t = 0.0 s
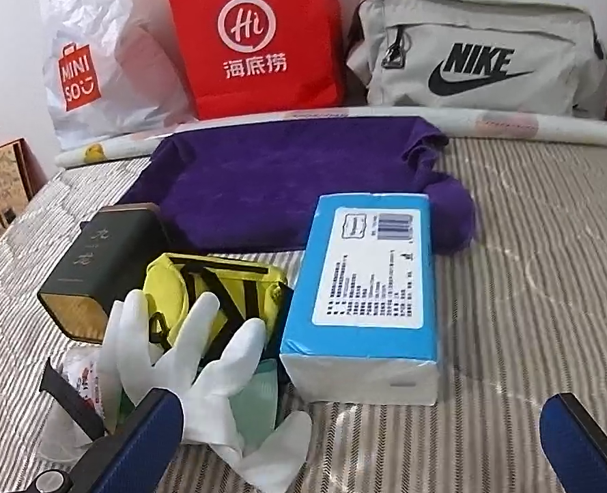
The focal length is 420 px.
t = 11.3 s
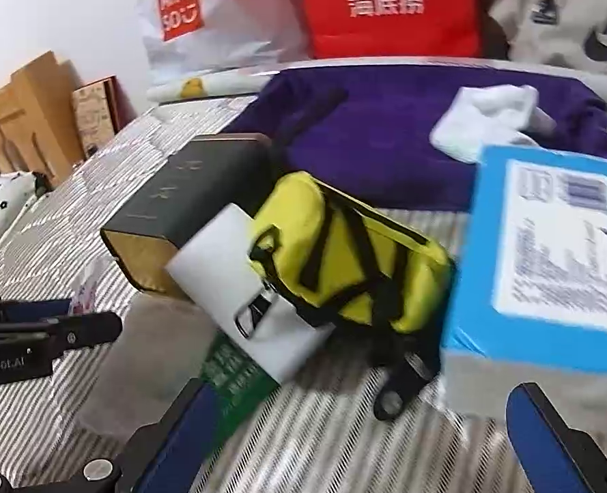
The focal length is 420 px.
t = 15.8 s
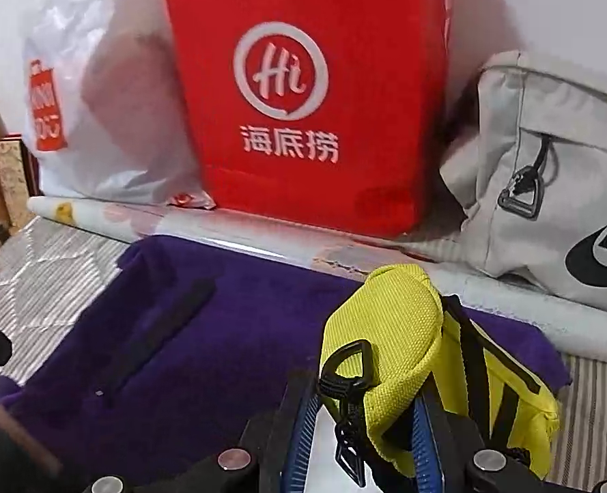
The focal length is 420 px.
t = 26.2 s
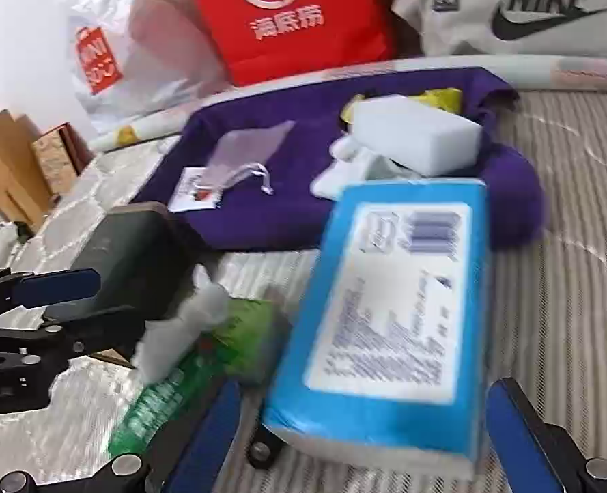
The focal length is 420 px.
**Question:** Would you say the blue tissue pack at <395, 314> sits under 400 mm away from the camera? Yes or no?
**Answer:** yes

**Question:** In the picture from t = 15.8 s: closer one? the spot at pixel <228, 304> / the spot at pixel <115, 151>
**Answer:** spot at pixel <228, 304>

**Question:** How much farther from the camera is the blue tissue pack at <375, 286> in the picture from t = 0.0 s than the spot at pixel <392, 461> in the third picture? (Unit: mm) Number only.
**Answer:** 154

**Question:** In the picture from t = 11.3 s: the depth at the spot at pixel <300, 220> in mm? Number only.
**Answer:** 186

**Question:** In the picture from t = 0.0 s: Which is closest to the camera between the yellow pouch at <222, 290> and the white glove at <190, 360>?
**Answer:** white glove

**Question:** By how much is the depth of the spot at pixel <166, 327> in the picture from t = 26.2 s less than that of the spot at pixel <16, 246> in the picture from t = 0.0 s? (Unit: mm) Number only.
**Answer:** 243

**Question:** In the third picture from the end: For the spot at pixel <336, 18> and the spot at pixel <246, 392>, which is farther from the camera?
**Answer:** spot at pixel <336, 18>

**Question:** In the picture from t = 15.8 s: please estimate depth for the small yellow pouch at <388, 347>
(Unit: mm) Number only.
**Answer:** 110

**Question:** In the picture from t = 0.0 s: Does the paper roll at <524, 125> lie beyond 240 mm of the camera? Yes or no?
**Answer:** yes

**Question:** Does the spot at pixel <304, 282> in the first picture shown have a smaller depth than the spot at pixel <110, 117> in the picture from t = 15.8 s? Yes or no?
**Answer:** yes

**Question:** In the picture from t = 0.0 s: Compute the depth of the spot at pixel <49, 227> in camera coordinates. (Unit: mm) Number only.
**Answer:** 521

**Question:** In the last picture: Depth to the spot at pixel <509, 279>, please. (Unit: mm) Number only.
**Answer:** 244

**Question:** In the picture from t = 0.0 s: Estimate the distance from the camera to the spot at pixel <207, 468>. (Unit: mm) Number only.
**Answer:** 241

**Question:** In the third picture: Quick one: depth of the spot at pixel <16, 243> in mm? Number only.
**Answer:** 471

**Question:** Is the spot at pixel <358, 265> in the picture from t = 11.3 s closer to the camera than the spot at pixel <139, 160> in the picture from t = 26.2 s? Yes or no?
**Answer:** yes

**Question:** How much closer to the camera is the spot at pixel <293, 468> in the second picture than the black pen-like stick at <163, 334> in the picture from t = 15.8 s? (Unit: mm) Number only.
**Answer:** 142

